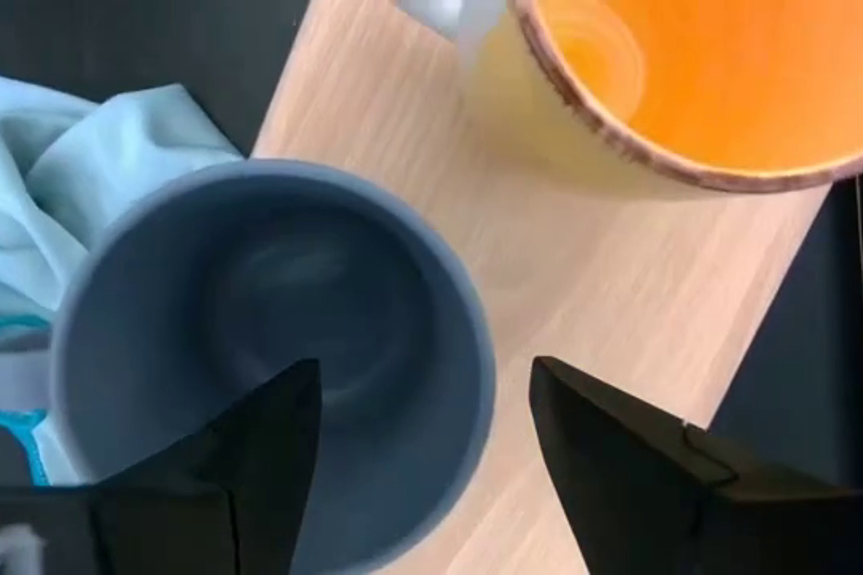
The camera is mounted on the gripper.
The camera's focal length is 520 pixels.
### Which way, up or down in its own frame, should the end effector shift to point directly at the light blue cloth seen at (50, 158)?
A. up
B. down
A.

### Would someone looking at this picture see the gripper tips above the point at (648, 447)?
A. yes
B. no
A.

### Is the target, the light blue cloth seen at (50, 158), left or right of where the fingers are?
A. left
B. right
A.

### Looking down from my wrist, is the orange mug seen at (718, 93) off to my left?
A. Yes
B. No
B.

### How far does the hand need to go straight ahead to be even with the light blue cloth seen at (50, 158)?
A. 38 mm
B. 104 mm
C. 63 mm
B.

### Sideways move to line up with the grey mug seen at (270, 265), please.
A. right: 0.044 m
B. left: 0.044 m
B.

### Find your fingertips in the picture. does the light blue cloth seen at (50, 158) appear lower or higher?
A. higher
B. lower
A.

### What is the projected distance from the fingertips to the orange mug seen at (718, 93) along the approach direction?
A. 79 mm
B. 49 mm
B.

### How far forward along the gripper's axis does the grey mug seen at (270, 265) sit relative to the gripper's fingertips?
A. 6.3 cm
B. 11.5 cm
A.

